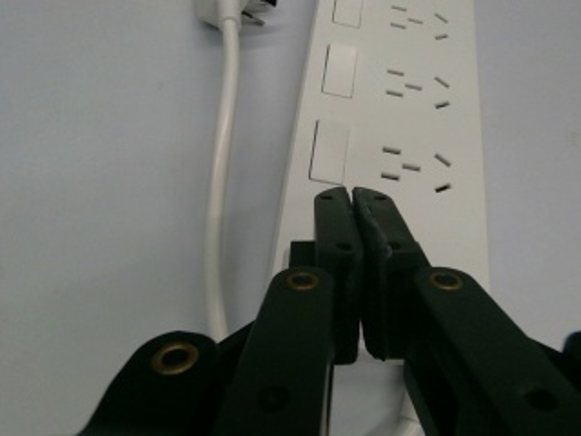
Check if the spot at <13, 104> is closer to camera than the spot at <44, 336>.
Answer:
no
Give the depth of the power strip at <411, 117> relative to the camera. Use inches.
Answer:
6.9
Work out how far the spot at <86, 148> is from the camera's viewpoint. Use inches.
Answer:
7.1
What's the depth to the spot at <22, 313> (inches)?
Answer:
6.0
